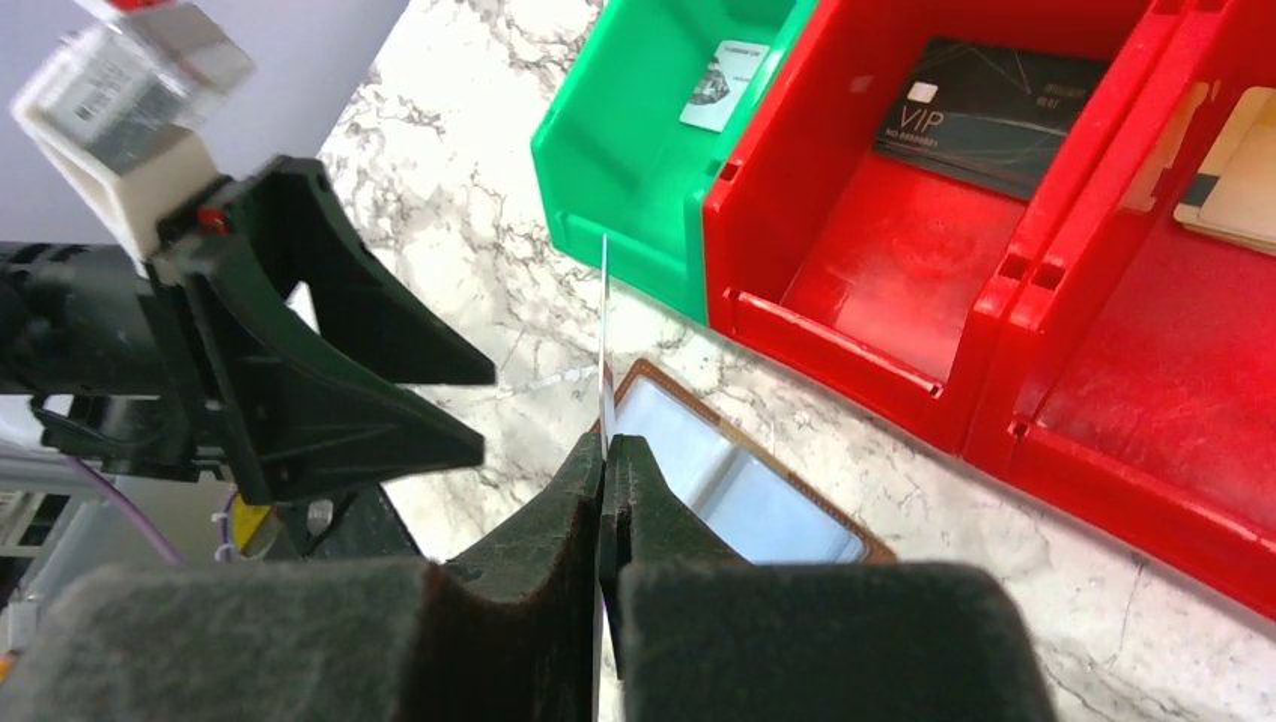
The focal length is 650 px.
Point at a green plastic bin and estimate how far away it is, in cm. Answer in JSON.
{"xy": [631, 142], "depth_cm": 37.3}
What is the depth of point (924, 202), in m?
0.291
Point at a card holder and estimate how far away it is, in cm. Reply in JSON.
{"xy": [772, 518], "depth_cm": 29.1}
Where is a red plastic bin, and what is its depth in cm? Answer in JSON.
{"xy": [870, 256], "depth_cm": 29.8}
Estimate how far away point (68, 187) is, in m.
0.575
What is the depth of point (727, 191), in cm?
25.6
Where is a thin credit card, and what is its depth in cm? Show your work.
Pixel: (990, 104)
Endpoints: (968, 181), (1008, 48)
Apparent span = √((1008 − 968)² + (181 − 48)²) = 139 px
Actual span ≈ 6.1 cm
Depth = focal length × actual span / apparent span = 650 × 6.1 / 139 = 28.5 cm
